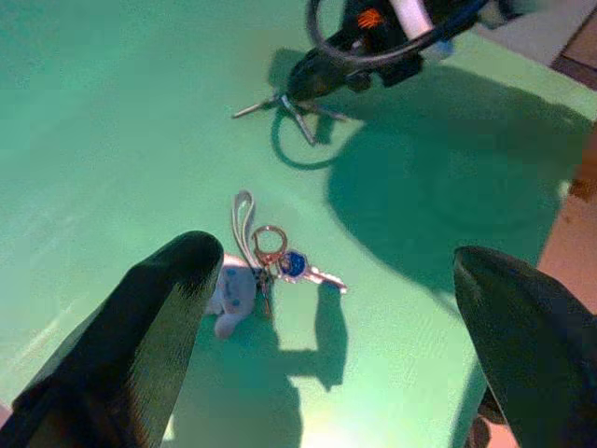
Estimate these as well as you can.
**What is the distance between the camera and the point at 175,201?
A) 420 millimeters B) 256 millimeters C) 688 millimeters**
B

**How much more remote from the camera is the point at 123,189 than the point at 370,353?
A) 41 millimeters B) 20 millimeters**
A

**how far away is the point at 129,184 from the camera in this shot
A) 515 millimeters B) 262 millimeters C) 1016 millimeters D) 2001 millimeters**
B

